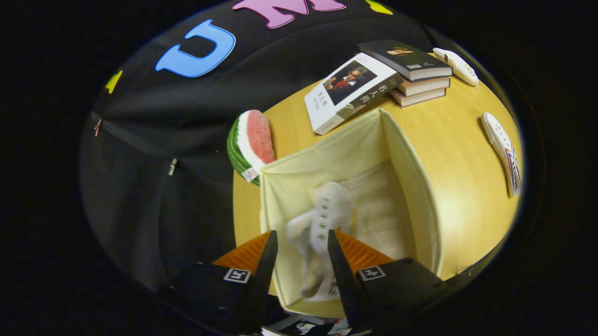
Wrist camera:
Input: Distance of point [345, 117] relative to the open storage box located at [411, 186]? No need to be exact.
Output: 25 cm
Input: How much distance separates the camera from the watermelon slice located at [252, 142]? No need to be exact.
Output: 39 cm
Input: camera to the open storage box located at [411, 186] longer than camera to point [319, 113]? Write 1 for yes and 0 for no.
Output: 0
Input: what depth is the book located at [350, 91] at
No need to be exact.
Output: 29 cm
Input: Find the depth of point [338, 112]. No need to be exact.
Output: 32 cm
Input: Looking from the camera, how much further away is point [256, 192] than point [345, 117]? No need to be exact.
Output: 14 cm
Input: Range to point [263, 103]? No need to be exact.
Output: 62 cm
